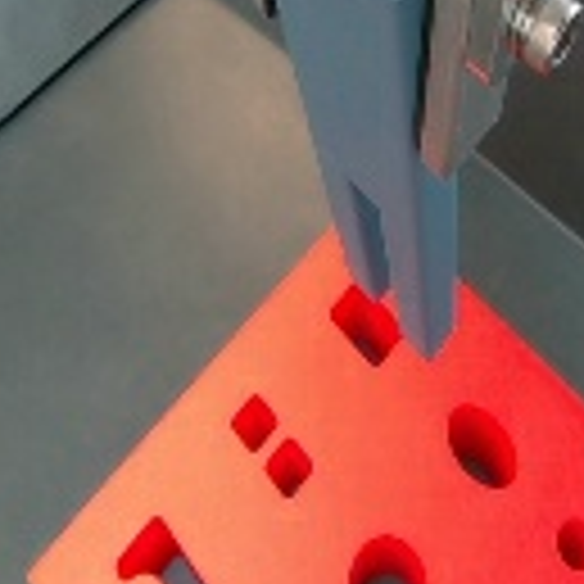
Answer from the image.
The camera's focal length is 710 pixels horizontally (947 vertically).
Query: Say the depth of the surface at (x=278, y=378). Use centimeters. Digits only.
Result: 36
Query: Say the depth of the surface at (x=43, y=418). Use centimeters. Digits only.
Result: 42
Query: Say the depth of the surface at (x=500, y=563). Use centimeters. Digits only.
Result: 32
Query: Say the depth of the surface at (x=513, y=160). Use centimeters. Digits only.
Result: 45
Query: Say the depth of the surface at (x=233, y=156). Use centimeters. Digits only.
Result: 48
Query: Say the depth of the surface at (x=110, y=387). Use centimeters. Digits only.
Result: 42
